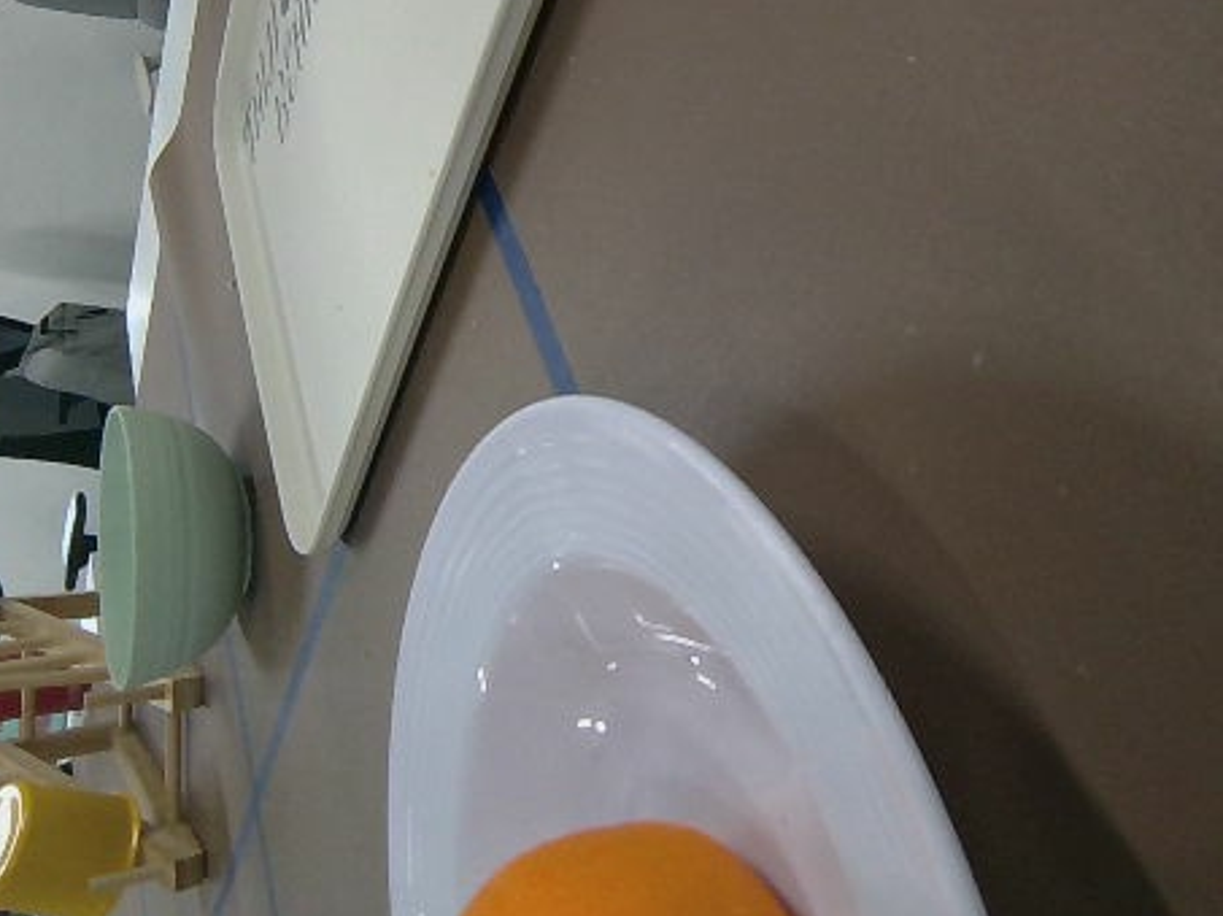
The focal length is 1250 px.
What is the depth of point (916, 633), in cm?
19.7
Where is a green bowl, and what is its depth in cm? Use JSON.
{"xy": [174, 503], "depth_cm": 56.0}
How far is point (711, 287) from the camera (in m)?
0.249
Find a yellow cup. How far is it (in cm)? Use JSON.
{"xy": [47, 841], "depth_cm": 69.0}
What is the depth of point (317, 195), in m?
0.495
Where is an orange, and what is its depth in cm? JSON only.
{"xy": [646, 890], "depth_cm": 20.4}
